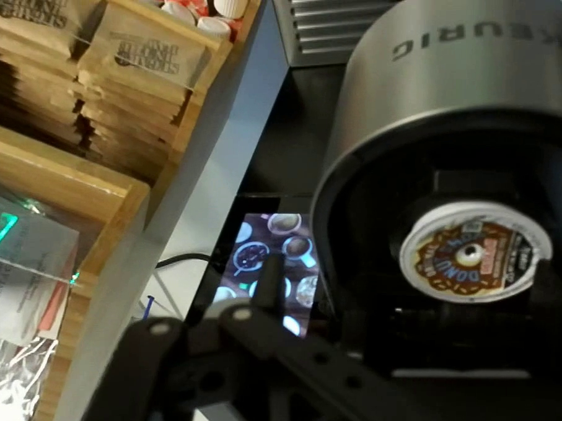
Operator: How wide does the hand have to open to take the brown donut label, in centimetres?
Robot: 4.0 centimeters or so.
